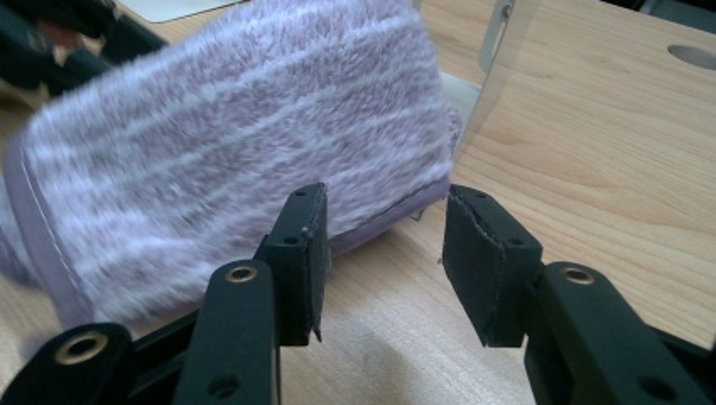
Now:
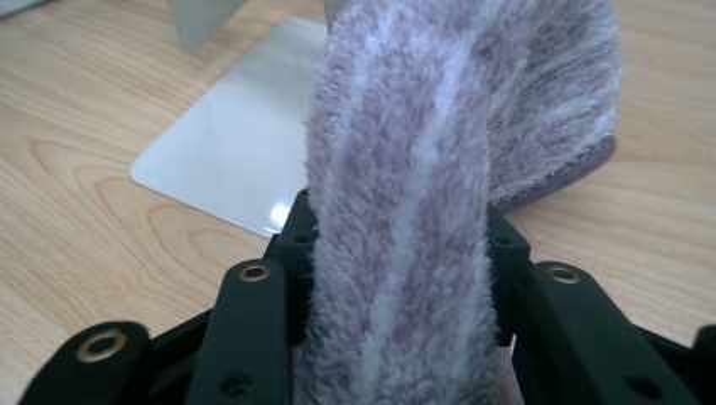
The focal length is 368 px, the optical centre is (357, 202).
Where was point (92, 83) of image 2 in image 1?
hidden
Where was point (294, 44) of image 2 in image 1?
hidden
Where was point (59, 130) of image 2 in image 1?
hidden
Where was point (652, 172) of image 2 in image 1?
[697, 240]
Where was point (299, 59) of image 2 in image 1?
hidden
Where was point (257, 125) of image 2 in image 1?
hidden
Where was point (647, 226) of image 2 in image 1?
[692, 282]
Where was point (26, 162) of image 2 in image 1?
hidden
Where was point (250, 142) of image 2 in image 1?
hidden
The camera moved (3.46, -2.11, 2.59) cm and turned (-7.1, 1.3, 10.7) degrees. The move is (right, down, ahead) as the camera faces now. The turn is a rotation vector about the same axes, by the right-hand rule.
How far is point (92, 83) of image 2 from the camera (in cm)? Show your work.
Match in image 1: hidden, so can't triangulate
Estimated depth ~ 18.8 cm
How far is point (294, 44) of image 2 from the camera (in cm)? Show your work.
Match in image 1: hidden, so can't triangulate
Estimated depth ~ 20.8 cm
